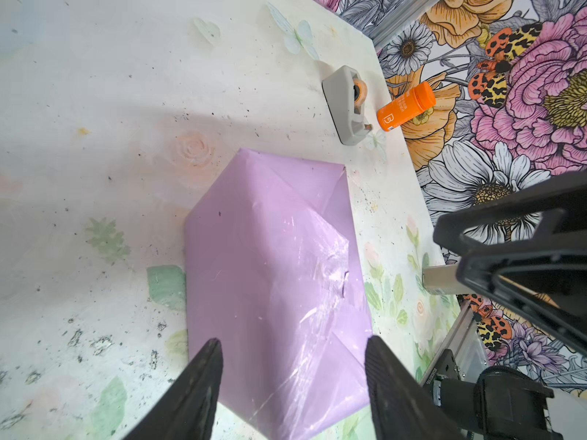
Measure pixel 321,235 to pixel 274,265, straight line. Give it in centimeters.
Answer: Best guess: 3.5cm.
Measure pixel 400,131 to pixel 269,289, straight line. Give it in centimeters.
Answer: Best guess: 64.1cm.
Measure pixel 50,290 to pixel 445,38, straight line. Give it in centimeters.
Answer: Best guess: 84.4cm.
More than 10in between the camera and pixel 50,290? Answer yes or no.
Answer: No
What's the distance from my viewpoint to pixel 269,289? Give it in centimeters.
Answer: 12.0cm from the camera.
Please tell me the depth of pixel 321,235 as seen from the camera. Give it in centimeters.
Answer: Maybe 14.3cm.
